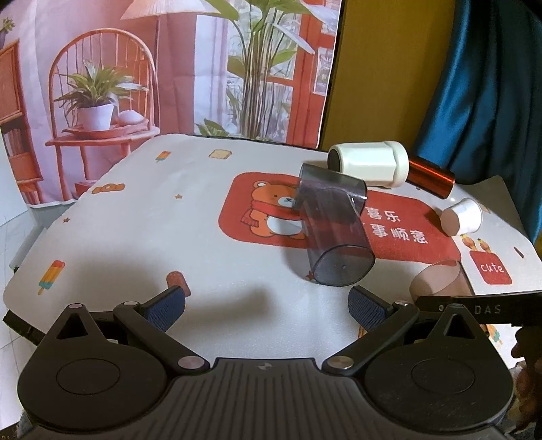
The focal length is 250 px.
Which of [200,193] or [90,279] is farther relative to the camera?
[200,193]

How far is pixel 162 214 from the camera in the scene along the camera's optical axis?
314 mm

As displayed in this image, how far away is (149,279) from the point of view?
0.769ft

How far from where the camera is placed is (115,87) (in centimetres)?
54.9

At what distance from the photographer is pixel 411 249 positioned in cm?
31.3

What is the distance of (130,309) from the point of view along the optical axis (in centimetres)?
8.6

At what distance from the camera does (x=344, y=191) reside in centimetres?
29.7

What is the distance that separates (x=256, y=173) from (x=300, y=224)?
146 millimetres

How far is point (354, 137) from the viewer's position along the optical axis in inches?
25.79

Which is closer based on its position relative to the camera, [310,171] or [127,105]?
[310,171]

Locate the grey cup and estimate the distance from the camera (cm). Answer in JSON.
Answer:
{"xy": [334, 229], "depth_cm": 23.6}

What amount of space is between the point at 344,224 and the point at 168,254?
189mm

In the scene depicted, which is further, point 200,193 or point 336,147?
point 336,147

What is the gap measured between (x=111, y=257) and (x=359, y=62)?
2.272ft

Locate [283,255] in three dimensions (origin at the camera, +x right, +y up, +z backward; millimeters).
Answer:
(20, -30, -282)

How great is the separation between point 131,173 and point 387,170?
44.3 centimetres

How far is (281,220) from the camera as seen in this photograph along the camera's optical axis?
33.1 centimetres

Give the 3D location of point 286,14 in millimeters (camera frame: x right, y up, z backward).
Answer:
(55, 559, -482)
